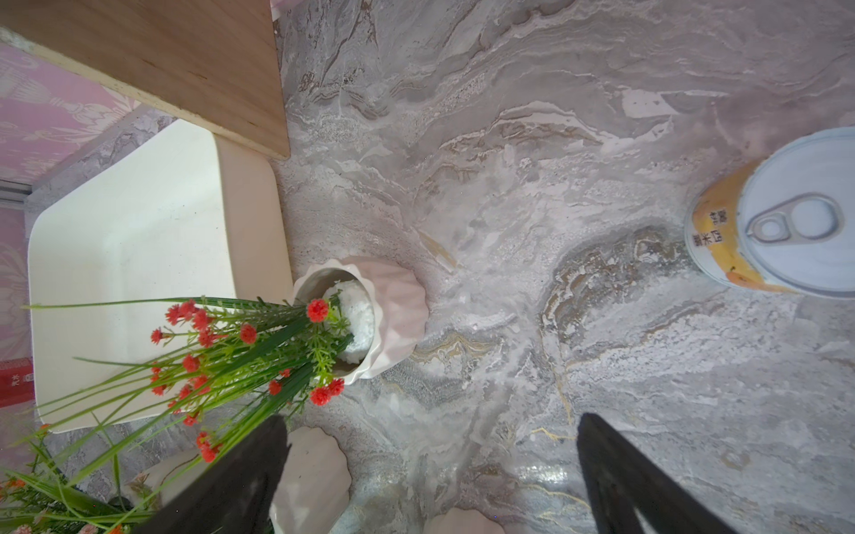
[request] sideways move needed to align with the tin can at column 770, row 236? Use cm.
[reply] 16.9 centimeters right
[request] What is the forward (approach-axis) distance from the jaw tips to the tin can at column 770, row 236? Use cm.
[reply] ~7.7 centimeters
[request] Which one, up or down in the camera frame, makes the tool point straight at the tin can at column 770, row 236?
[reply] up
